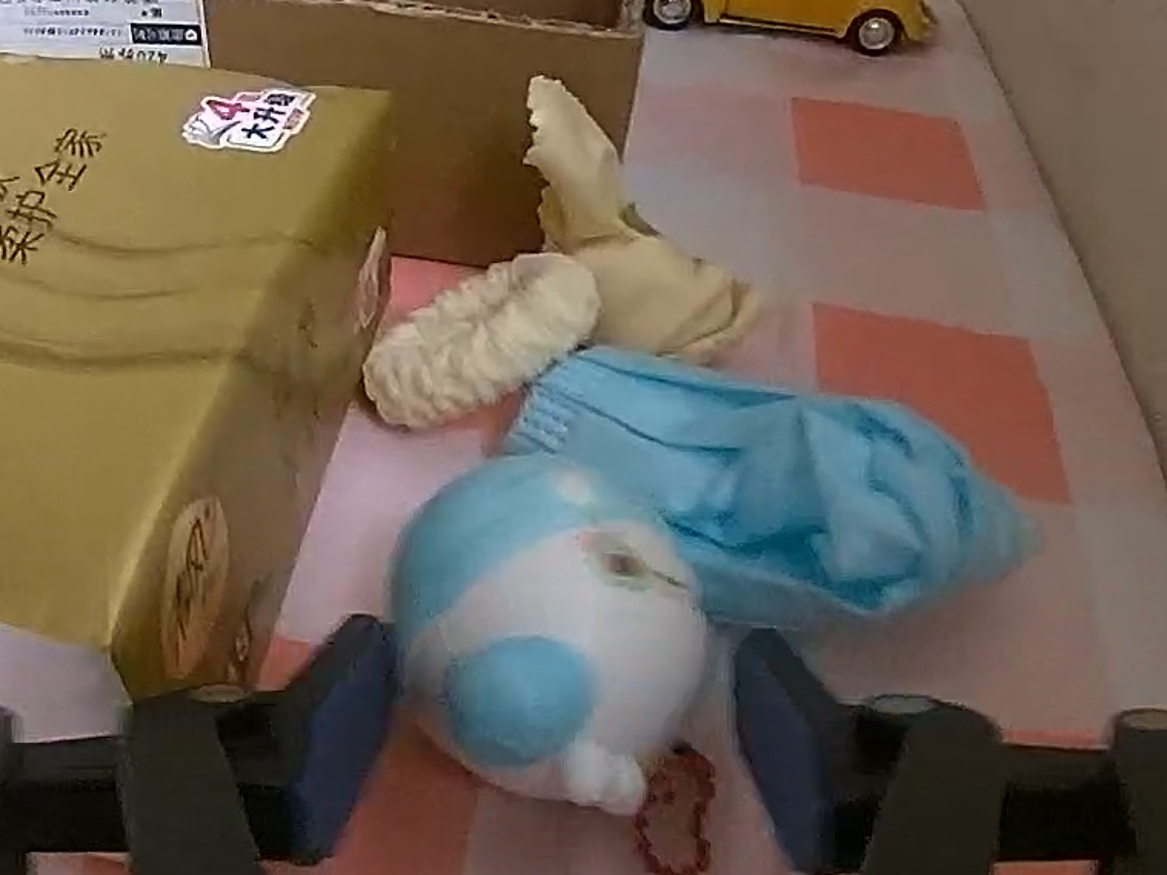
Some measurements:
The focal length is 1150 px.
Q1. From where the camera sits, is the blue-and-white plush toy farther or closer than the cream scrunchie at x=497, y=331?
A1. Closer.

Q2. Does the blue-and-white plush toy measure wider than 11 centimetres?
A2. No.

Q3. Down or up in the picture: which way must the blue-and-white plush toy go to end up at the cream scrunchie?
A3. Up.

